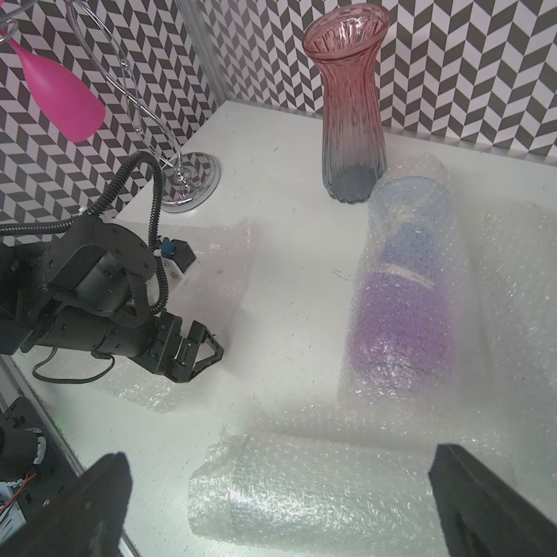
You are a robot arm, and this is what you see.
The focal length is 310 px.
Q1. how do i move the hand so it points straight at the bubble wrap at (282,492), left/right and up/down
In cm, please. Tell me briefly.
A1. Adjust 2.6 cm right and 17.6 cm down.

Q2. Camera distance of the bubble wrap at (282,492), in cm? Tell me briefly.
A2. It's roughly 26.4 cm from the lens.

